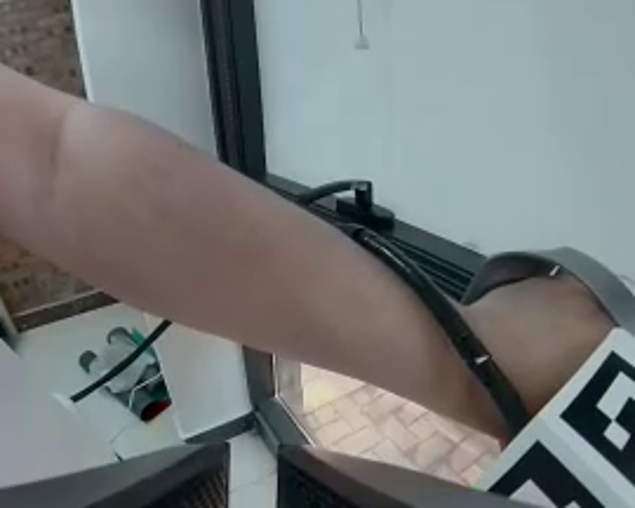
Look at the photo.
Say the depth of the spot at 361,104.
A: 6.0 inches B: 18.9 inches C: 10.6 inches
B: 18.9 inches
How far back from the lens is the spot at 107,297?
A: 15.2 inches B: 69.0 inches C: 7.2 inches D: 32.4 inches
B: 69.0 inches
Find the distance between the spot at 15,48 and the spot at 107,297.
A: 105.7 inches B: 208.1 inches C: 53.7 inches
C: 53.7 inches
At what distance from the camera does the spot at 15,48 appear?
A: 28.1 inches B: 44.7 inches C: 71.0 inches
B: 44.7 inches
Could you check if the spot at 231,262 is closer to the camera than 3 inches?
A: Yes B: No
B: No
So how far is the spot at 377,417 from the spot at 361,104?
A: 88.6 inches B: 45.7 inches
B: 45.7 inches
